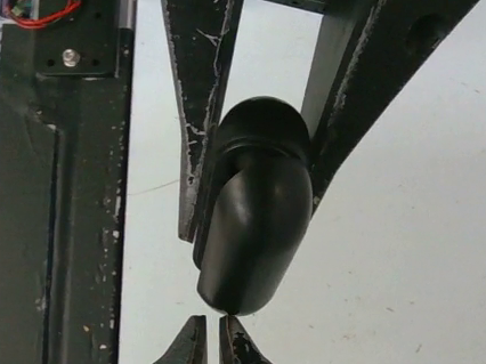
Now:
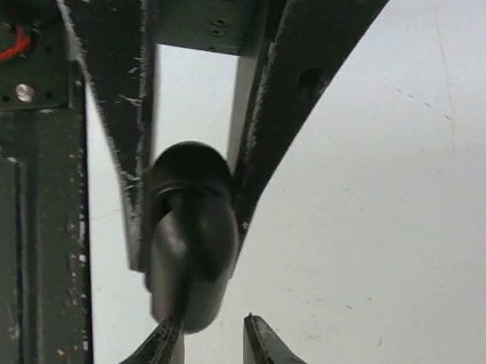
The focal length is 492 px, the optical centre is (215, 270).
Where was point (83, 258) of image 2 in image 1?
[117, 234]
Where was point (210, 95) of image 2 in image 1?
[262, 74]
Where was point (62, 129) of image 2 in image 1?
[106, 99]
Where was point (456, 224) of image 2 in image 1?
out of view
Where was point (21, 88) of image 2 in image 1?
[67, 53]
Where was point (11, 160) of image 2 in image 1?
[51, 127]
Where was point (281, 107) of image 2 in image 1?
moved
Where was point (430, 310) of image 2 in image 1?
[475, 320]
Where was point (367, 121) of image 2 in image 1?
[427, 114]
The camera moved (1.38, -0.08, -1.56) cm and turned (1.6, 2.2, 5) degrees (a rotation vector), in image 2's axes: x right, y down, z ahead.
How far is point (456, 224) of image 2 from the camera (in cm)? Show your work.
In image 1: out of view, so can't triangulate
Depth by eye ~ 40.0 cm
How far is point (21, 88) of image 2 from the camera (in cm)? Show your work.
In image 1: (67, 53)
Lens distortion: small
Corrected for the turn = (67, 53) rotated by (-1.6, -2.2, -5) degrees = (30, 81)
Parallax in x = 30 - 21 = 9 px, too small to triangulate
Depth by eye ~ 42.6 cm
